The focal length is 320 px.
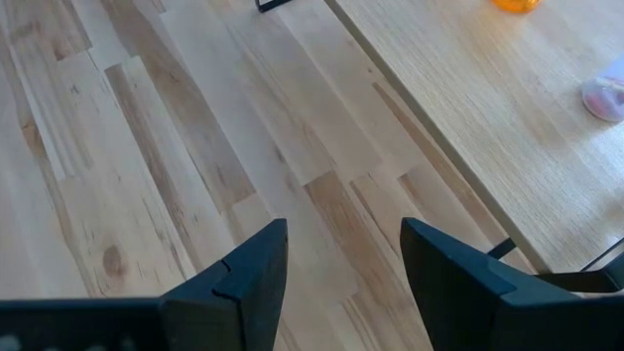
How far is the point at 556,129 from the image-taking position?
20.0cm

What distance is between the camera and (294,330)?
29.3cm

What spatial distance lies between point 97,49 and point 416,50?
0.386m

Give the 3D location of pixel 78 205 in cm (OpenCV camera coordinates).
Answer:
(-23.8, 3.1, 33.3)

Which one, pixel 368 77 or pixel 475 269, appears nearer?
pixel 475 269

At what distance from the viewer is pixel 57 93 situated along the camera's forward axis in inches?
14.89

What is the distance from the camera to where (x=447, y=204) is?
0.333 metres

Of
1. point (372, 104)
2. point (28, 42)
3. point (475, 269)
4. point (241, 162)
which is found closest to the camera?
point (475, 269)

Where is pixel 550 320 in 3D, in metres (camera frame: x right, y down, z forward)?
(0.035, 0.022, 0.047)

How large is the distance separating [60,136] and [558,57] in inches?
18.61

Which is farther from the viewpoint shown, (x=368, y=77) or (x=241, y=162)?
(x=368, y=77)

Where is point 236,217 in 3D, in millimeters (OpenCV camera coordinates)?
(-76, 43, 329)

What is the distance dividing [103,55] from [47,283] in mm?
264

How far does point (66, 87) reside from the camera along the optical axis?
1.251 ft

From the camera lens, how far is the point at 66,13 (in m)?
0.418

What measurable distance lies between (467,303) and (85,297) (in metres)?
0.350

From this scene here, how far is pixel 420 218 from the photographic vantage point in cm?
32.8

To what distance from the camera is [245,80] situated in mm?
384

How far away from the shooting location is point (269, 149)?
35.4 centimetres

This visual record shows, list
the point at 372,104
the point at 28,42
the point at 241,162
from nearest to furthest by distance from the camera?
the point at 241,162 < the point at 372,104 < the point at 28,42

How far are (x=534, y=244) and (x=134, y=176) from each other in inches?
13.99

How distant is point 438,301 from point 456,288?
1.0cm
